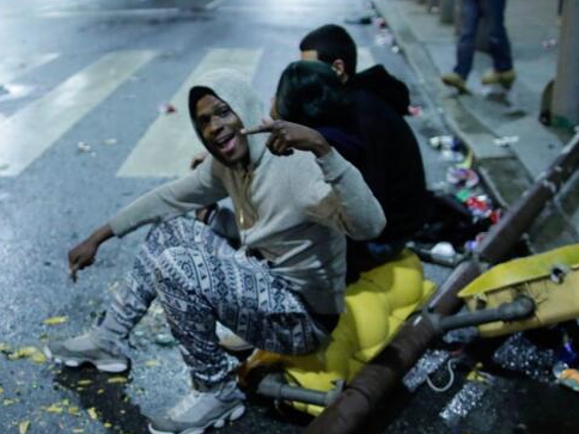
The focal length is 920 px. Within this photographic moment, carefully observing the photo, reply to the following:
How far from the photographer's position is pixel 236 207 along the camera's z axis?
141 inches

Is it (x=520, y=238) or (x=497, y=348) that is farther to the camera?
(x=520, y=238)

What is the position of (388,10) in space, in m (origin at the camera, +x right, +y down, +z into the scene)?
(1.73, -3.68, 16.89)

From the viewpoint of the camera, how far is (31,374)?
3.87 m

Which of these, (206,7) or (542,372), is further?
(206,7)

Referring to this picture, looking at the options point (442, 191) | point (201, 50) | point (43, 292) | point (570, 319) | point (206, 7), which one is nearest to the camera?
point (570, 319)

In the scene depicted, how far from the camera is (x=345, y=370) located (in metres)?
3.60

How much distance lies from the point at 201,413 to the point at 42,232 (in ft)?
8.50

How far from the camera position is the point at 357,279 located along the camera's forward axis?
12.4ft

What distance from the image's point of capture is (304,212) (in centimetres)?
323

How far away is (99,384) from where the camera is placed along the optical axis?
382cm

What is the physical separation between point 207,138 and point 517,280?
1432mm

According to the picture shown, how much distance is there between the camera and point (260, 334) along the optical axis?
3.40 meters

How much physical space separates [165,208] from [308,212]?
2.48 feet

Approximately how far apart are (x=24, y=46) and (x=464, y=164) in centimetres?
912

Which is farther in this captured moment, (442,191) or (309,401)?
(442,191)

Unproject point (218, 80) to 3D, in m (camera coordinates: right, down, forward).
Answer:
(-0.24, -0.45, 3.07)

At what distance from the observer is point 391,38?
14.0 metres

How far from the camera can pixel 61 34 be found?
15386 mm

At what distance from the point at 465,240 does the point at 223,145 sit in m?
2.57

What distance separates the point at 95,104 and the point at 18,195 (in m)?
3.21

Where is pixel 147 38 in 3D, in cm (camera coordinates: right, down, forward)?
(-223, -280, 1450)

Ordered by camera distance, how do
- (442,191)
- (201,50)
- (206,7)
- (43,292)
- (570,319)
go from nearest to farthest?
(570,319) → (43,292) → (442,191) → (201,50) → (206,7)
